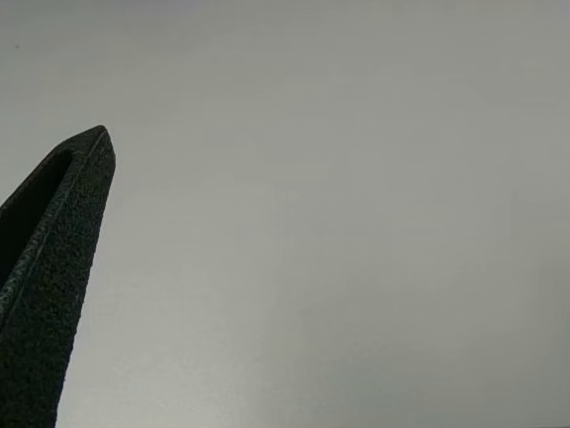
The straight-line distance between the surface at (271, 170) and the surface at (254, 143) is 2.5 centimeters.
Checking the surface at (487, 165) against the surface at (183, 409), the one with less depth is the surface at (183, 409).
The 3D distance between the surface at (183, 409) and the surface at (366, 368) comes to 6.7 centimeters.
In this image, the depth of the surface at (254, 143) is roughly 33.3 centimeters.
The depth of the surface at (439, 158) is 30.6 centimeters.
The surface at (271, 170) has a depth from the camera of 31.6 centimeters.
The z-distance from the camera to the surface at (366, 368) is 23.6 centimeters.
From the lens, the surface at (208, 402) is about 23.7 centimeters away.
